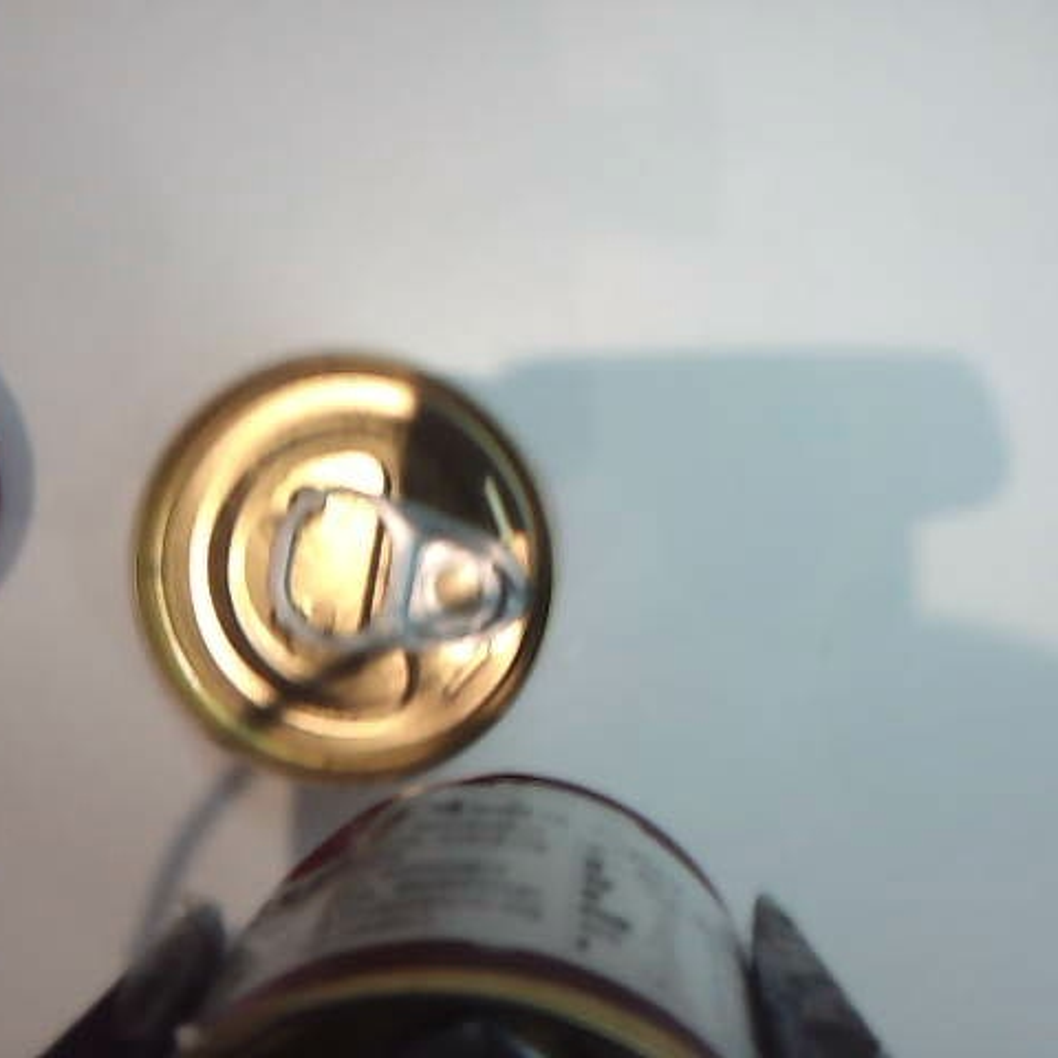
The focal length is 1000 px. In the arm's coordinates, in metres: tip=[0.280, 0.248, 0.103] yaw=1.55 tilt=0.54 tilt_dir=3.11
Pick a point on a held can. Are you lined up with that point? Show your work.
Held can: at (479, 904)
Where the gripper would land: (487, 915)
Error right in the image ≈ 0.002 m
Error up in the image ≈ 0.009 m
Image right, in the arm's axes = (cos(yaw), sin(yaw)) = (cos(1.55), sin(1.55)) = (0.021, 1.000)
Image up, in the arm's axes = (-sin(yaw), cos(yaw)) = (-1.000, 0.021)
Move = error right × image right + error up × image up = 0.002 × (0.021, 1.000) + 0.009 × (-1.000, 0.021) = (-0.009, 0.002) m
New position = tip + move = (0.280, 0.248) + (-0.009, 0.002) = (0.271, 0.250) m
Distance to move = √((-0.009)² + 0.002²) = 0.009 m
Lined up (within 0.02 m)? 0.009 < 0.02, so yes
